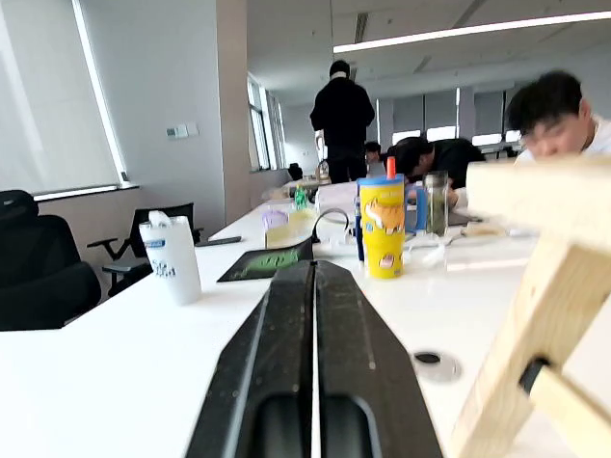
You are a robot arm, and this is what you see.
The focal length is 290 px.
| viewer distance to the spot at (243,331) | 63 millimeters. |
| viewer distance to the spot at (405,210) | 609 millimeters. |
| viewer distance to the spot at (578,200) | 92 millimeters. |
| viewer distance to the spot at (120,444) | 273 millimeters. |
